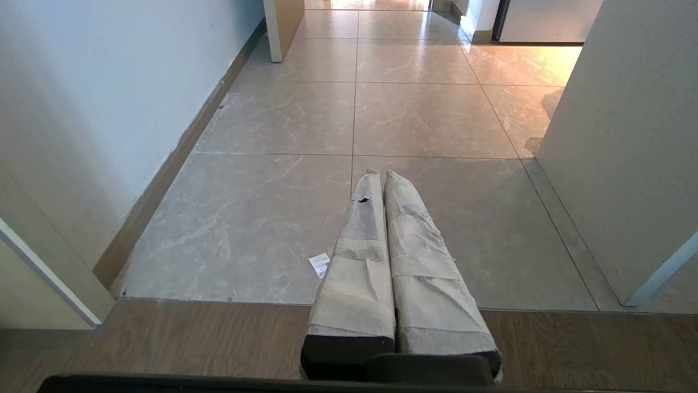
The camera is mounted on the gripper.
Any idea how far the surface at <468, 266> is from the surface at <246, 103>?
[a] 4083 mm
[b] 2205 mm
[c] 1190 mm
c

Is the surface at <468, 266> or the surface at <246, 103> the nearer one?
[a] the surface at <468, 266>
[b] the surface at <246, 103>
a

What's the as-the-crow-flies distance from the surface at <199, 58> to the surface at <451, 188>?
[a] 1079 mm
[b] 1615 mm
a

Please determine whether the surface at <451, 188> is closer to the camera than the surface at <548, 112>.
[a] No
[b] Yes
b

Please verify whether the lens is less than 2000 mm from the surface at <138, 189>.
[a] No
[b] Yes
b

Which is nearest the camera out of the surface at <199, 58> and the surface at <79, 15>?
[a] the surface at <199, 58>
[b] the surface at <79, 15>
b

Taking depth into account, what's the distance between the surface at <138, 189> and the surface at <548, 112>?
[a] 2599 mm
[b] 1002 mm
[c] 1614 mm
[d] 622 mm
c

